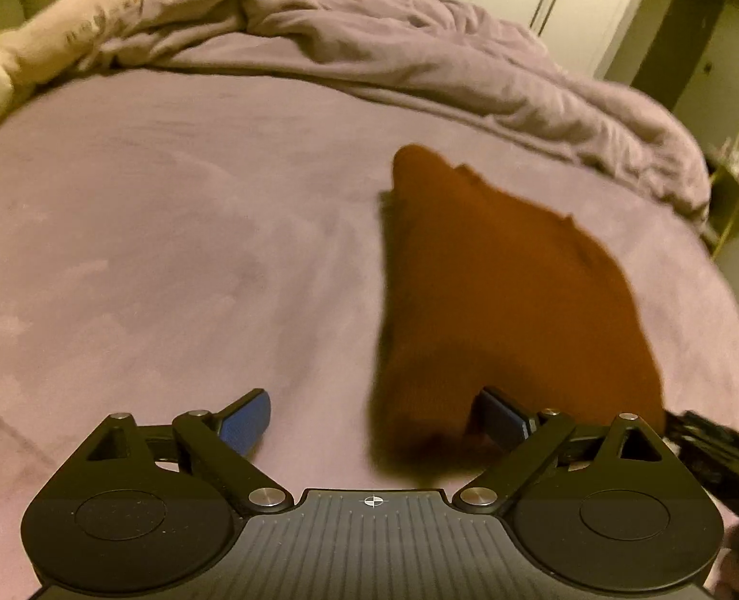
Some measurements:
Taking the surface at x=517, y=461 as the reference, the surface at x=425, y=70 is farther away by 39.8 cm.
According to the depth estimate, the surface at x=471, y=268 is 20.0 cm from the camera.
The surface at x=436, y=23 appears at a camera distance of 66.9 cm.
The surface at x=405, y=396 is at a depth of 15.8 cm.
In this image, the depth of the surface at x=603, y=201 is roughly 45.9 cm.
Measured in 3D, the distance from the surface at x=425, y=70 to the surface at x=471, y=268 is 43.6 cm.
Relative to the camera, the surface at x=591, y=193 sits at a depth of 46.3 cm.
